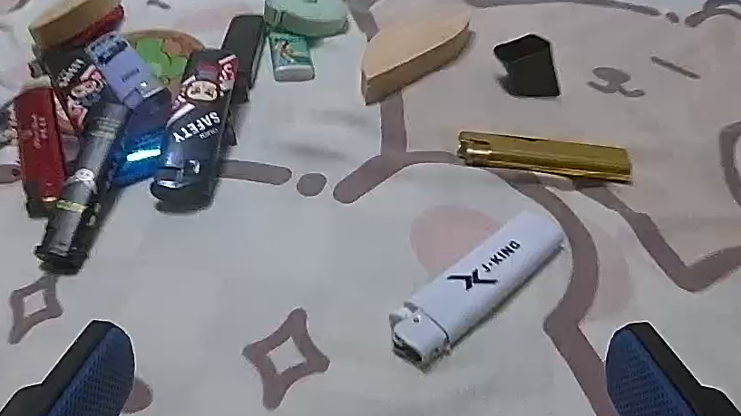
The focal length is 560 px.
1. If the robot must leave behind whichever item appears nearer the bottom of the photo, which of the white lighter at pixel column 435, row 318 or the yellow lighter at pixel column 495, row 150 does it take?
the yellow lighter
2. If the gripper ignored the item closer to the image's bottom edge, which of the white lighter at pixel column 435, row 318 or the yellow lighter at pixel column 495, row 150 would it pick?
the yellow lighter
